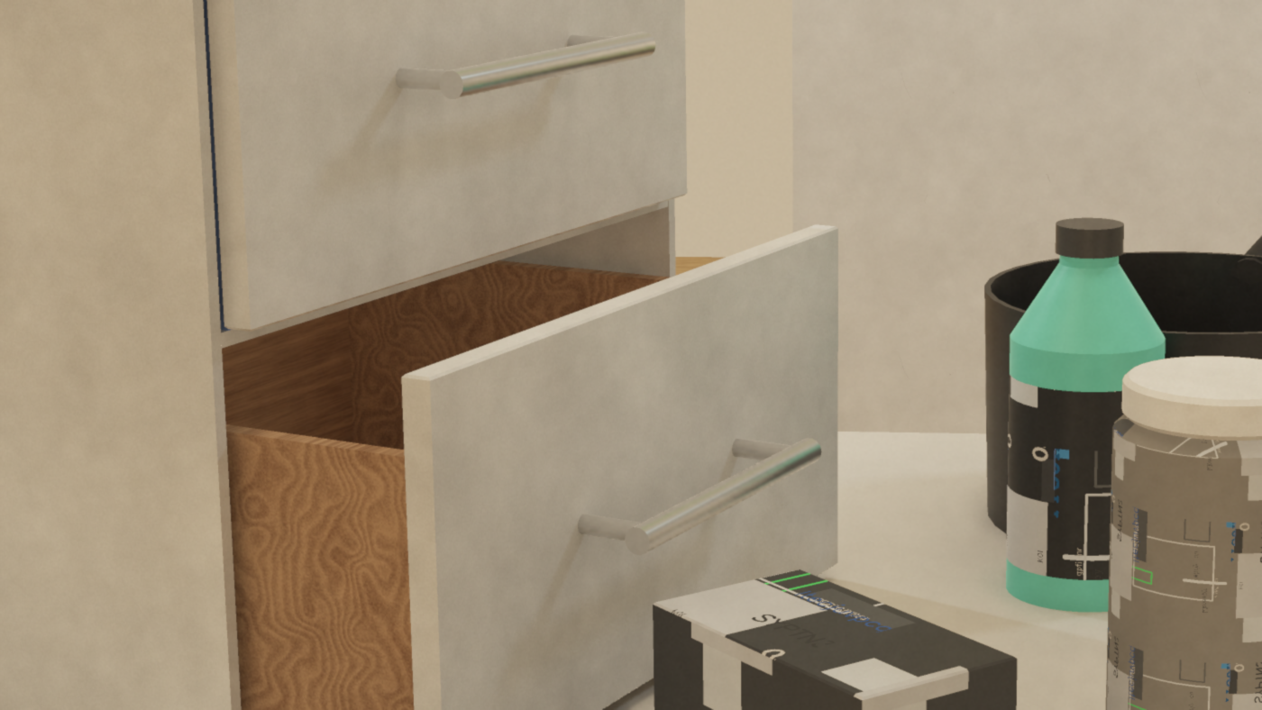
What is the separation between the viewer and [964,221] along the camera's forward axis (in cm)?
252.8

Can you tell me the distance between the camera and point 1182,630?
0.937m

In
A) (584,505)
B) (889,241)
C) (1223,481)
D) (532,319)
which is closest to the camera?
(1223,481)

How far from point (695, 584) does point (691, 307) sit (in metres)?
0.119

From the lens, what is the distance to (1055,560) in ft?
3.813

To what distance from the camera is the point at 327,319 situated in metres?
1.303

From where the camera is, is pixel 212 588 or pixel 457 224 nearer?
pixel 212 588

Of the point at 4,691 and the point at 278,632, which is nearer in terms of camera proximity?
the point at 278,632

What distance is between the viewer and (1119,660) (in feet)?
3.159

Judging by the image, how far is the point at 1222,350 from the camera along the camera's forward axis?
1.187 m

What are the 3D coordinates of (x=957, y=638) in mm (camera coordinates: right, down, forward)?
(117, 102, 936)

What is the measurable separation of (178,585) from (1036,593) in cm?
40.4

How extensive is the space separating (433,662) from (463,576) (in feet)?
0.107

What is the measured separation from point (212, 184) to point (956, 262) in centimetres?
167.3

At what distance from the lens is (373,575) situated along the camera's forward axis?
939 mm

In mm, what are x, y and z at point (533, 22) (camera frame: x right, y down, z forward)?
(-41, -138, 1085)

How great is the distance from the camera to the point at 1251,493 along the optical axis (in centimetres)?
92.0
